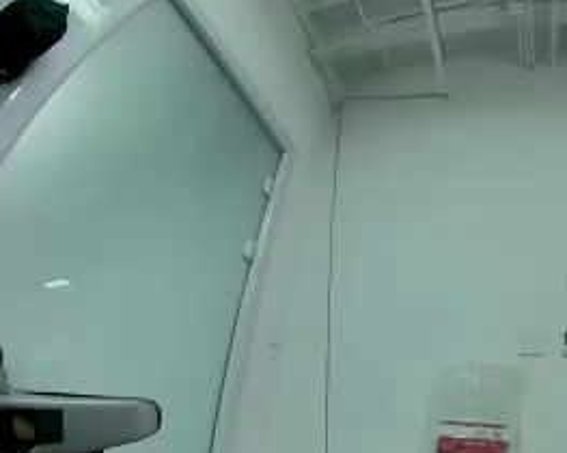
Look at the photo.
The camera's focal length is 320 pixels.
Q1. Camera-to-point at (169, 113) range? Use m. Reply in plain English.
A1. 1.16 metres.

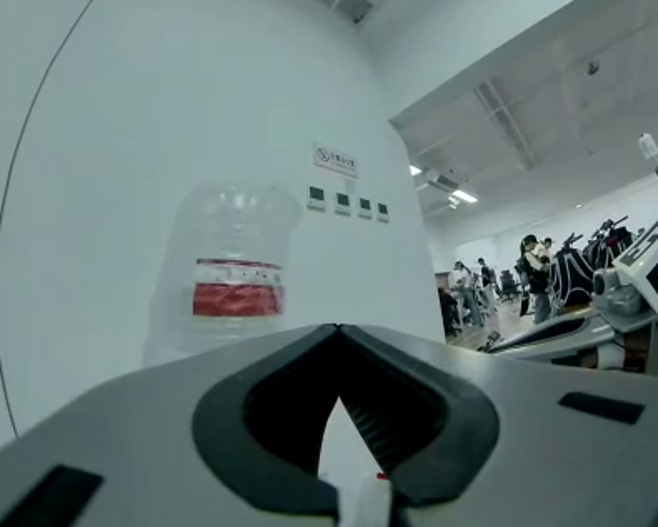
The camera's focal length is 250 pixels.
Q2. Camera-to-point at (512, 291) range? Use m. Reply in plain English.
A2. 4.87 metres.

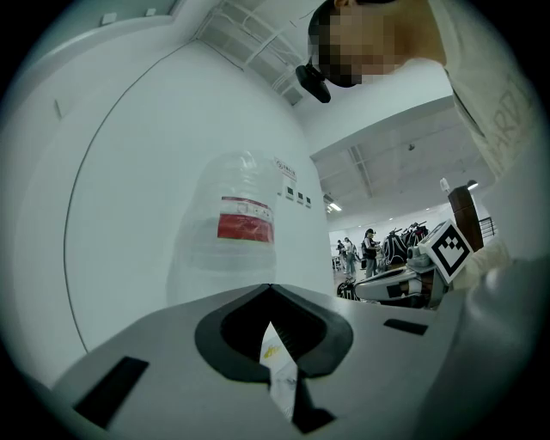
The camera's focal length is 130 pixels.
Q3. Camera-to-point at (346, 140) range? Use m. Reply in plain English.
A3. 1.26 metres.

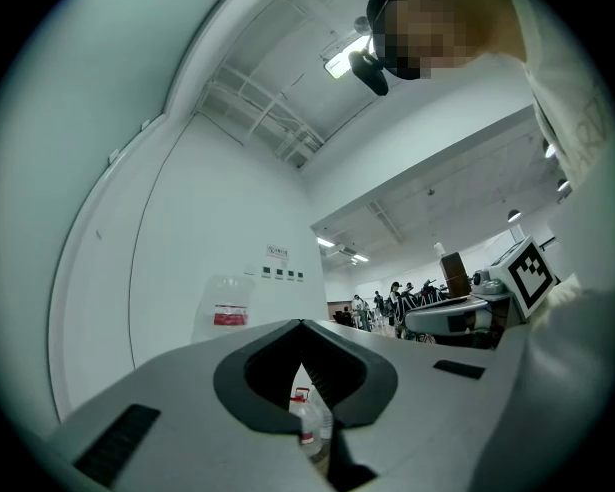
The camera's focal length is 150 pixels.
Q4. Camera-to-point at (209, 257) range? Use m. Reply in plain English.
A4. 0.91 metres.

